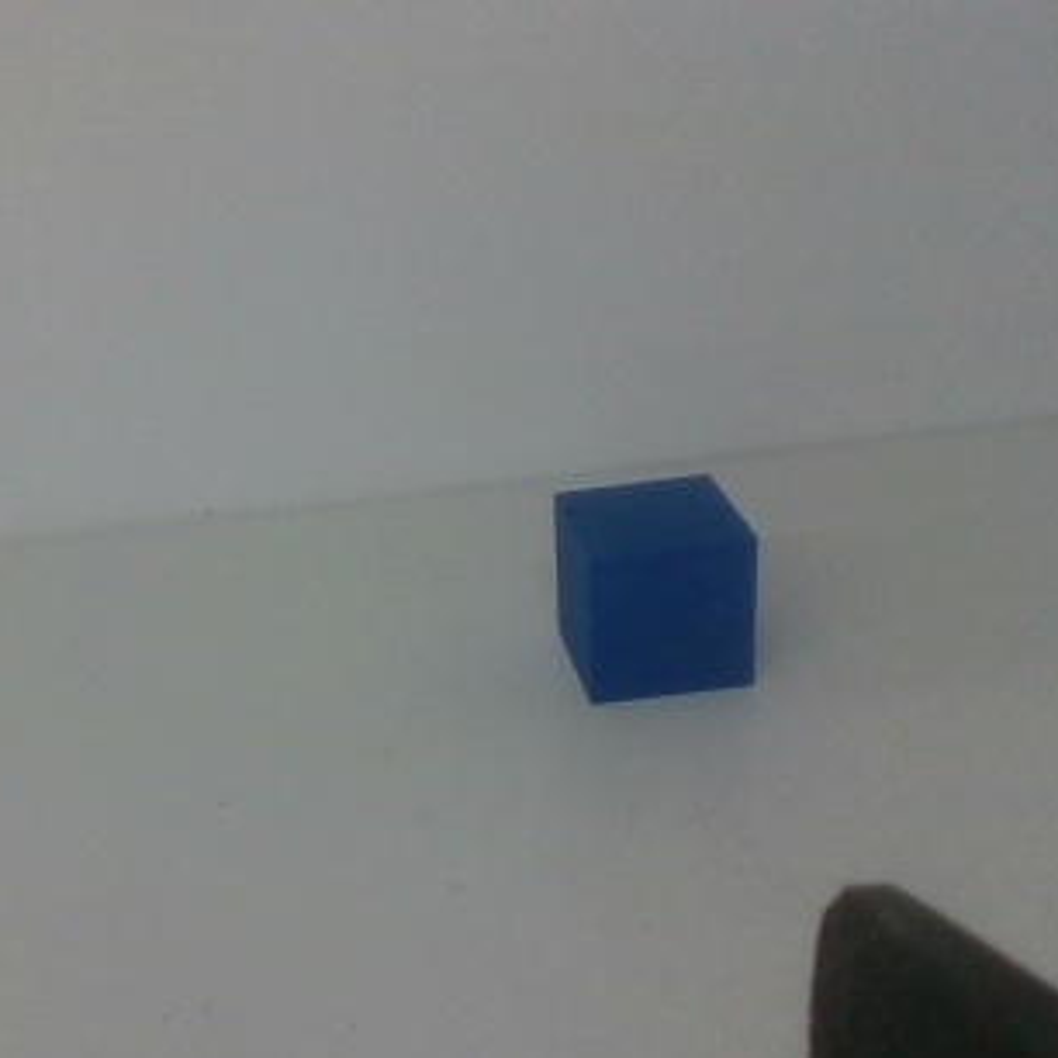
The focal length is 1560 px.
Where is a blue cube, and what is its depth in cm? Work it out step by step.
Location: (658, 551)
Edge pixels: (646, 485), (670, 691)
Size in pixels = √((670 - 646)² + (691 - 485)²) = 207 px
Real size ≈ 6.7 cm
Distance = focal length · real size / size in pixels = 1560 · 6.7 / 207 = 50.5 cm
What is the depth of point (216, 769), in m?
0.489
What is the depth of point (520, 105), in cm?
58.2
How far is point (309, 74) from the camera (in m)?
0.577
